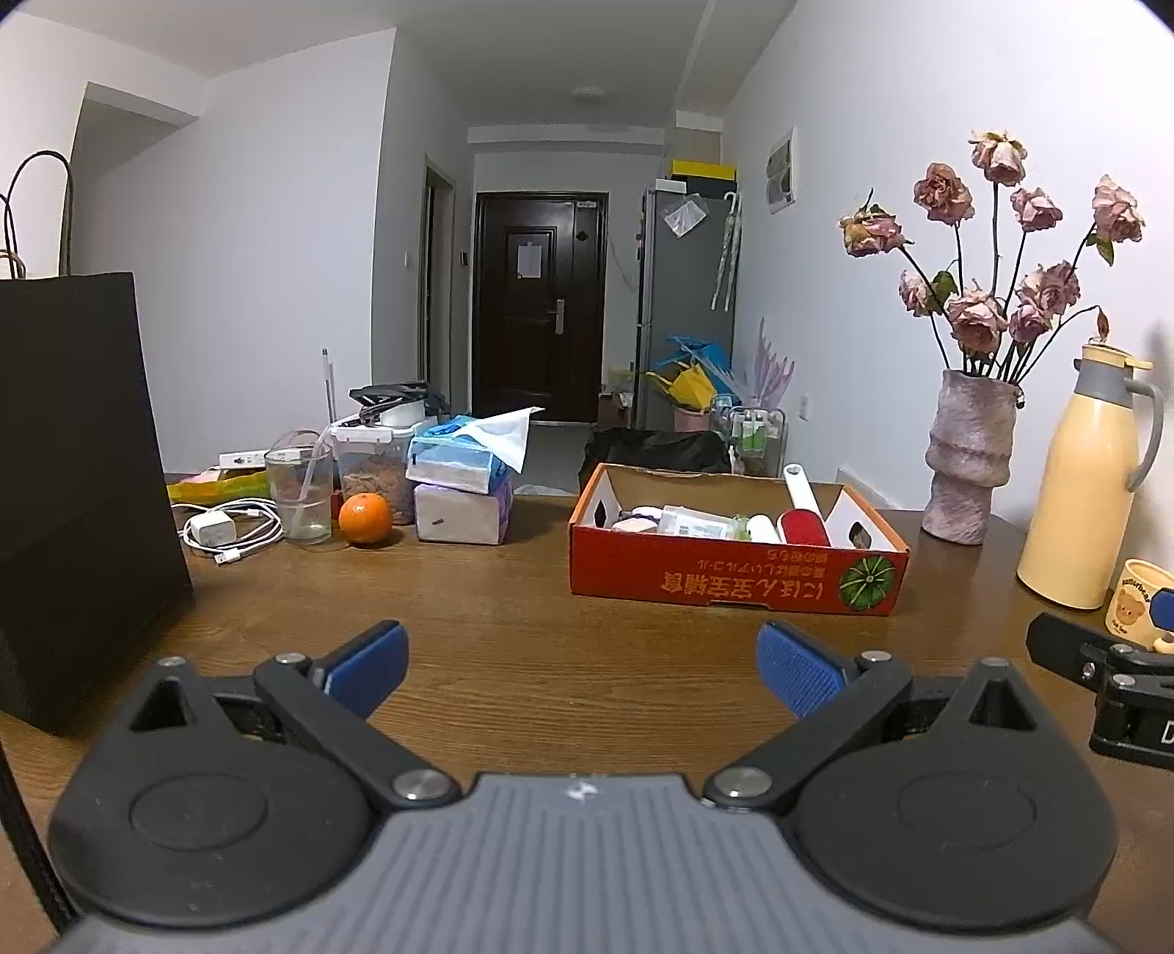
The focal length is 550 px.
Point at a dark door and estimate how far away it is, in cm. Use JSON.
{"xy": [540, 305], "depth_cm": 468.2}
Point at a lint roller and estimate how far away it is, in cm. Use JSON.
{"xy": [800, 514], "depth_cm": 58.3}
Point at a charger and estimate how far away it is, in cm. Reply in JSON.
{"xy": [213, 529], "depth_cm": 54.6}
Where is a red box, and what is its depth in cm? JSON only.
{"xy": [734, 580], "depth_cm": 48.9}
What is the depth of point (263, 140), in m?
2.246
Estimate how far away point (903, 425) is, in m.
1.273
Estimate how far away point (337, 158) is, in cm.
232.6
